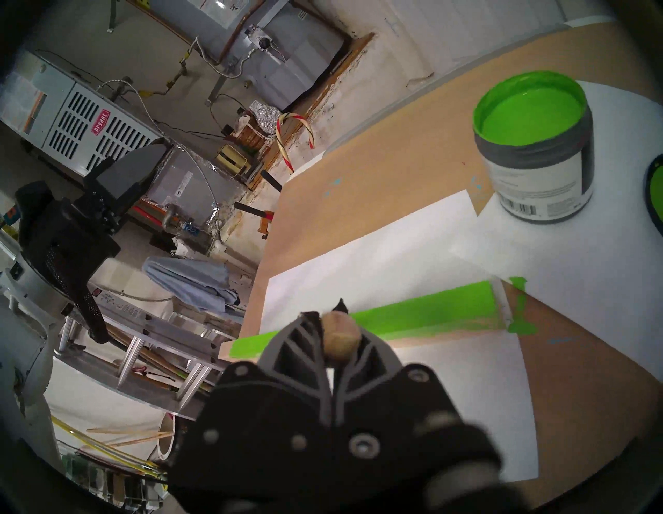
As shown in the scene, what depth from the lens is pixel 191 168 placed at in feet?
4.235

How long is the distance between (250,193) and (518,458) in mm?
1417

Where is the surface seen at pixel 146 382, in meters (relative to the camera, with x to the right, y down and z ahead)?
(-0.913, 0.664, 1.103)

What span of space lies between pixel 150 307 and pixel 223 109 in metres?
1.331

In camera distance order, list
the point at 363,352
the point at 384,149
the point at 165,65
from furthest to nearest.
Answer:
the point at 165,65
the point at 384,149
the point at 363,352

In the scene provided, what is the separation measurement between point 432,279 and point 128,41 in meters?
2.215

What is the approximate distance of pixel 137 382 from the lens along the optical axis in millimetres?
1056

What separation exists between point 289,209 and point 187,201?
1.178m

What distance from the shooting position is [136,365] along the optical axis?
1.322m

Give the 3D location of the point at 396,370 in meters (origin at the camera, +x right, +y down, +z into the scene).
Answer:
(0.022, 0.039, 0.079)

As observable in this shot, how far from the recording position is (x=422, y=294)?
197 mm

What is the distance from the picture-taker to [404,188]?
269mm

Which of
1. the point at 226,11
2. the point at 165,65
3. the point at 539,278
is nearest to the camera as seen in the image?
the point at 539,278

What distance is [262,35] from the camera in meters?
1.082

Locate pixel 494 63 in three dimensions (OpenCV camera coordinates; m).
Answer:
(0.203, -0.229, 0.256)

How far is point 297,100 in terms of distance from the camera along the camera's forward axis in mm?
1553

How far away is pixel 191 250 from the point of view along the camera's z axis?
4.256 ft

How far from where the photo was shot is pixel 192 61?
4.823 ft

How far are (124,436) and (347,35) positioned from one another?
10.385 feet

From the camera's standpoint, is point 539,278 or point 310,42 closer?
point 539,278

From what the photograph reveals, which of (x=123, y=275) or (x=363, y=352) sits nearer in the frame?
(x=363, y=352)

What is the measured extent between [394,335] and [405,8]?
5.076 ft

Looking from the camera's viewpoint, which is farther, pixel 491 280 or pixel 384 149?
pixel 384 149
